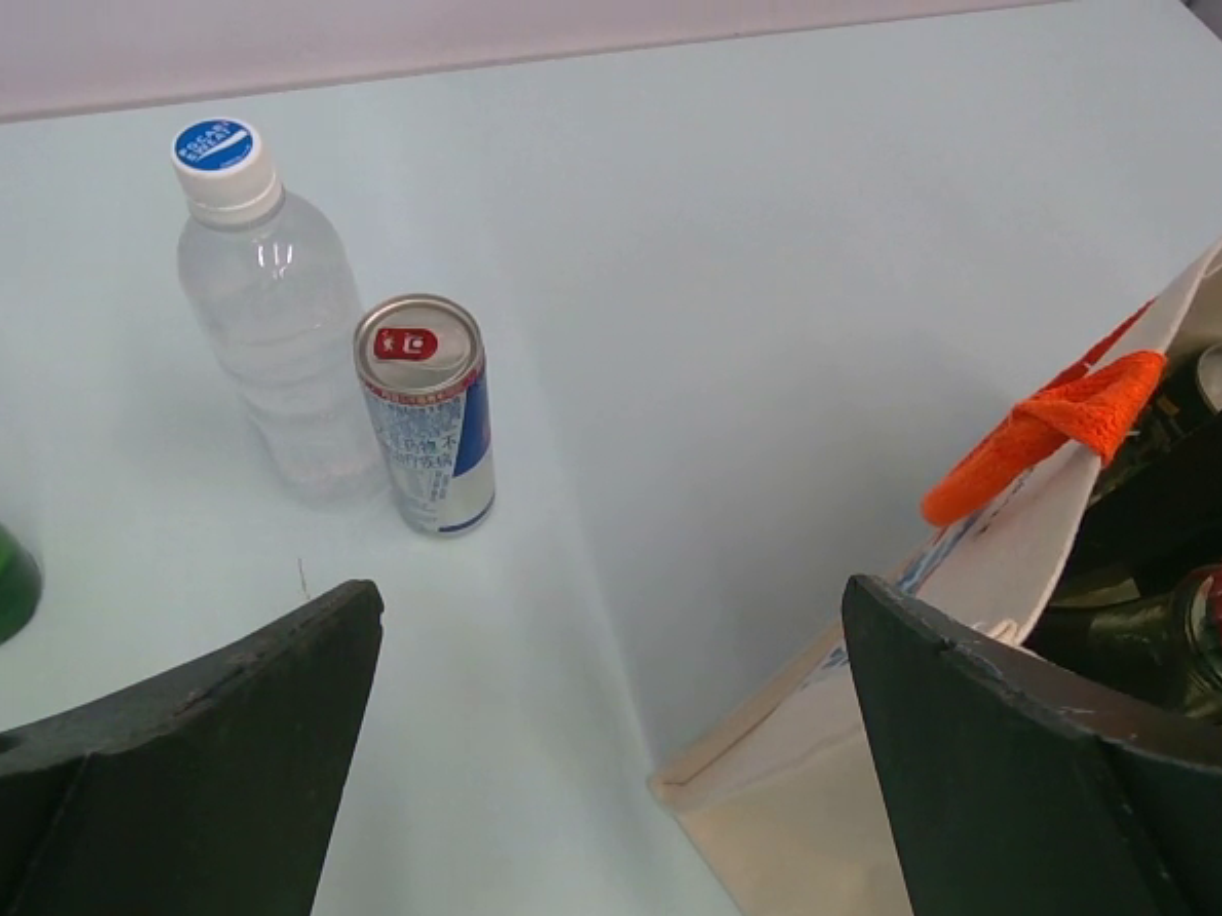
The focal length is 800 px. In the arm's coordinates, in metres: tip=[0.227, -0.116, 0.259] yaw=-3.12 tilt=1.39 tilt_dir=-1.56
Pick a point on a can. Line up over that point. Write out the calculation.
Can: pixel (417, 339)
Going straight down, the gripper lands at: (571, 802)
Offset right in the picture: about -0.070 m
Offset up in the picture: about 0.157 m
Picture right, in the arm's axes = (cos(yaw), sin(yaw)) = (cos(-3.12), sin(-3.12)) = (-1.000, -0.022)
Picture up, in the arm's axes = (-sin(yaw), cos(yaw)) = (0.022, -1.000)
Move = offset right * picture right + offset up * picture up = -0.070 * (-1.000, -0.022) + 0.157 * (0.022, -1.000) = (0.073, -0.155) m
Goal = tip + move = (0.227, -0.116) + (0.073, -0.155) = (0.300, -0.271) m
Distance to move = sqrt(0.073^2 + (-0.155)^2) = 0.171 m
Lined up before the move (within 0.02 m)? 0.171 >= 0.02, so no
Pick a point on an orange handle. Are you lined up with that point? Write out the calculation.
Orange handle: pixel (1089, 405)
Going straight down, the gripper lands at: (571, 802)
Offset right in the picture: about 0.105 m
Offset up in the picture: about 0.045 m
Picture right, in the arm's axes = (cos(yaw), sin(yaw)) = (cos(-3.12), sin(-3.12)) = (-1.000, -0.022)
Picture up, in the arm's axes = (-sin(yaw), cos(yaw)) = (0.022, -1.000)
Move = offset right * picture right + offset up * picture up = 0.105 * (-1.000, -0.022) + 0.045 * (0.022, -1.000) = (-0.104, -0.047) m
Goal = tip + move = (0.227, -0.116) + (-0.104, -0.047) = (0.123, -0.163) m
Distance to move = sqrt((-0.104)^2 + (-0.047)^2) = 0.114 m
Lined up (within 0.02 m)? 0.114 >= 0.02, so no
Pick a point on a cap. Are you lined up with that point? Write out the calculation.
Cap: pixel (222, 159)
Going straight down, the gripper lands at: (571, 802)
Offset right in the picture: about -0.123 m
Offset up in the picture: about 0.166 m
Picture right, in the arm's axes = (cos(yaw), sin(yaw)) = (cos(-3.12), sin(-3.12)) = (-1.000, -0.022)
Picture up, in the arm's axes = (-sin(yaw), cos(yaw)) = (0.022, -1.000)
Move = offset right * picture right + offset up * picture up = -0.123 * (-1.000, -0.022) + 0.166 * (0.022, -1.000) = (0.127, -0.163) m
Goal = tip + move = (0.227, -0.116) + (0.127, -0.163) = (0.354, -0.279) m
Distance to move = sqrt(0.127^2 + (-0.163)^2) = 0.207 m
Lined up (within 0.02 m)? 0.207 >= 0.02, so no
